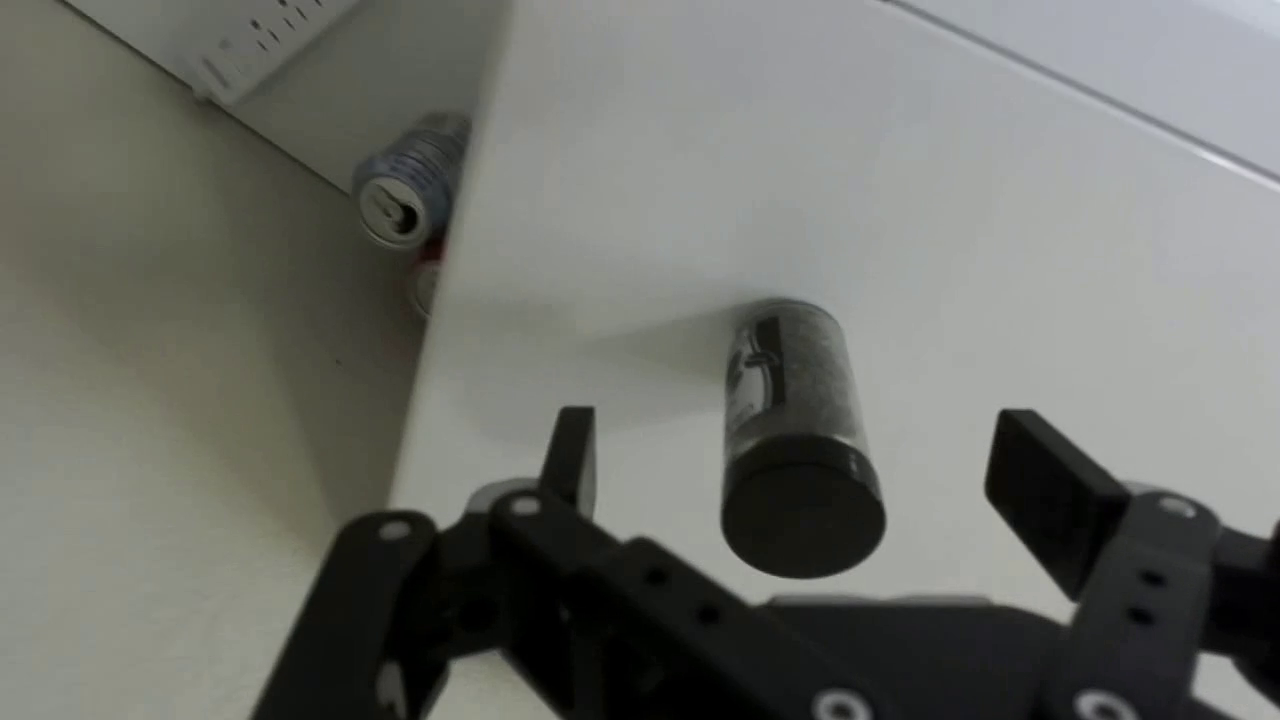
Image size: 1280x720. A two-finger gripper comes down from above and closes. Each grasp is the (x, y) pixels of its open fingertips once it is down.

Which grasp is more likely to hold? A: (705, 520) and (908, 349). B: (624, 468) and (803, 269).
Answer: A

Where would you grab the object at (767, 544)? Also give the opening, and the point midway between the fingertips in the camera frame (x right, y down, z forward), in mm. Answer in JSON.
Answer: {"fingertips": [[690, 448], [911, 438]], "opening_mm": 64, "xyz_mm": [45, 24, 217]}

